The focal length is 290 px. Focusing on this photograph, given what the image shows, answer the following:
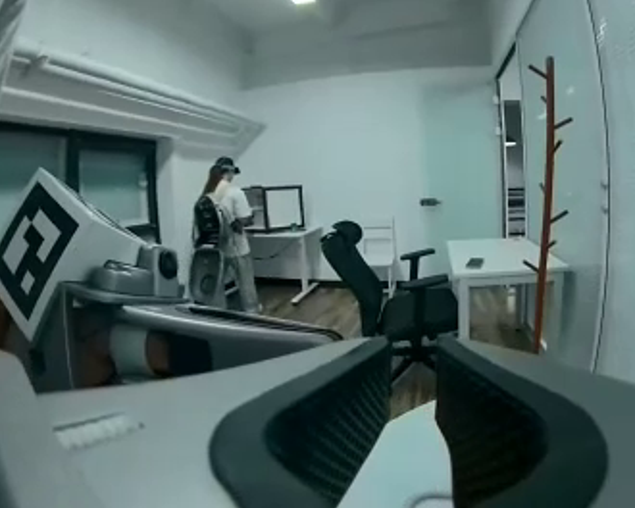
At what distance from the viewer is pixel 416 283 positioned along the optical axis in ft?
4.567

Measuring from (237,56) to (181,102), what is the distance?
4.190ft

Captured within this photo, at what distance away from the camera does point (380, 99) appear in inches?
106.90

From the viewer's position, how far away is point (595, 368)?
32.67 inches

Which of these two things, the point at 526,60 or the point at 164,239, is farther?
the point at 164,239

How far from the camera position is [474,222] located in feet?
8.525

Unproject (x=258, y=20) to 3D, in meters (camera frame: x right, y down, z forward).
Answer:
(-0.898, -2.670, 2.893)

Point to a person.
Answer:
(220,226)

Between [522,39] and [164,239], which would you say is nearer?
[522,39]

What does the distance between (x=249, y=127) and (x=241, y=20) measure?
1.306 metres

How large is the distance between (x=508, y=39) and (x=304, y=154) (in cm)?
239.6

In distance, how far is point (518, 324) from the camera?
182.1cm

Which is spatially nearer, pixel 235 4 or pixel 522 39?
pixel 522 39

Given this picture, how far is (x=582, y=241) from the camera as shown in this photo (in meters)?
0.920

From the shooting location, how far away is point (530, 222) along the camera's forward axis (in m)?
1.610

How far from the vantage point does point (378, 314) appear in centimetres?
176.7

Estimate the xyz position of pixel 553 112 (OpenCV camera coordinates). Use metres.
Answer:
(0.877, -0.533, 0.764)

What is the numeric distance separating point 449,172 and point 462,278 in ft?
5.639
